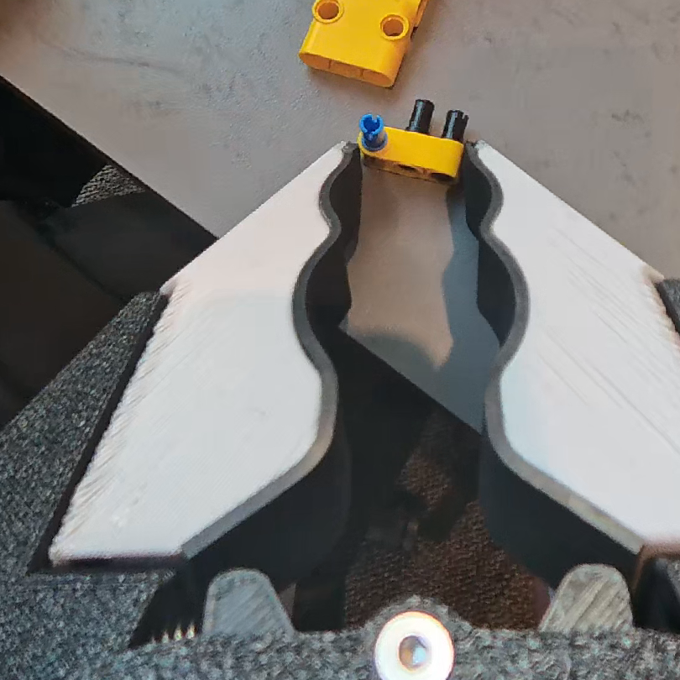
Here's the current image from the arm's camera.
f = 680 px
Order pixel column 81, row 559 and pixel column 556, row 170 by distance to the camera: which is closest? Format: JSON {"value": "pixel column 81, row 559"}
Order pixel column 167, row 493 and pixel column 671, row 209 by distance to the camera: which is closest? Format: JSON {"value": "pixel column 167, row 493"}
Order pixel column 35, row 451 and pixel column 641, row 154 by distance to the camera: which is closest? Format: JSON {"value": "pixel column 35, row 451"}
